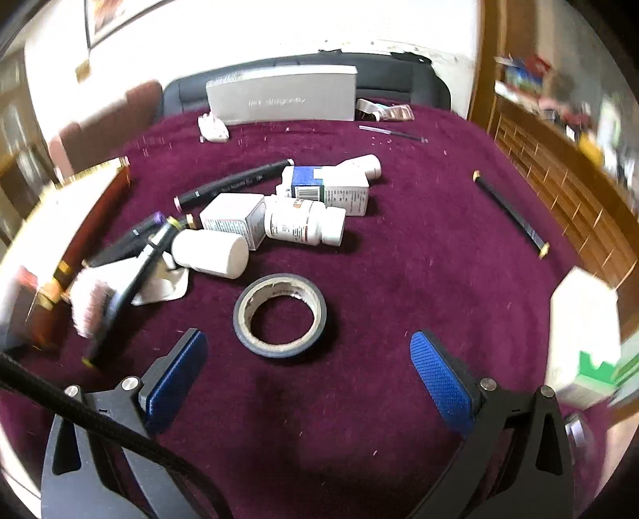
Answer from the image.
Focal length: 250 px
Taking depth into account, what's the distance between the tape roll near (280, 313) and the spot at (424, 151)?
32.6 cm
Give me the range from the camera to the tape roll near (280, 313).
16.7 cm
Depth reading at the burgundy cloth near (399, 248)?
20.1 cm
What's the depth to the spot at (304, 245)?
20.8 cm
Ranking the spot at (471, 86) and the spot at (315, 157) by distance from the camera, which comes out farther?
The spot at (471, 86)
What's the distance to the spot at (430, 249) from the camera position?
19.8 cm
